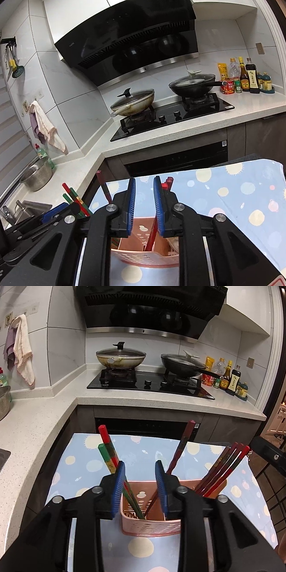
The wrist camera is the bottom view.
[request] how far away is the black stove at column 150, row 385 from the camera in this shot
[reply] 28.8 inches.
[request] Distance of the point at column 252, row 392 relative to the blue dotted cloth at column 77, row 468?
[reply] 52.9 inches.
[request] Tell me the distance from the viewpoint to the pink perforated utensil basket at column 150, row 527.
[reply] 6.6 inches.
[request] I'd like the distance from the camera to the point at column 43, row 334.
[reply] 14.4 inches.
[request] Would the point at column 132, row 340 be farther from the viewpoint than the blue dotted cloth at column 77, row 468?
[reply] Yes.
[request] What depth would a depth sensor at the camera report for the white stone counter at column 28, row 427?
[reply] 14.1 inches.
